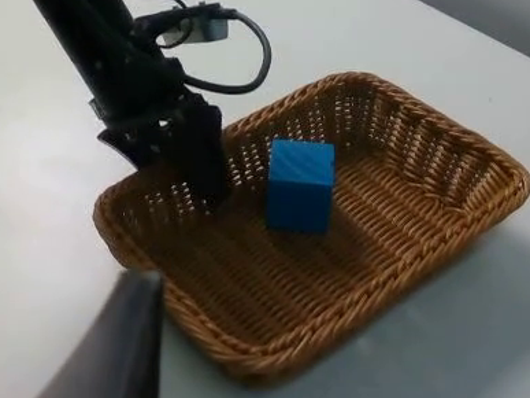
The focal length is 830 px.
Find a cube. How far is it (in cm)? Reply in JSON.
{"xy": [300, 181], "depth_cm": 62.9}
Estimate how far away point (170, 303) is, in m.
0.53
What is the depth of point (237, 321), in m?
0.59
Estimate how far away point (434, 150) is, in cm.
68.7
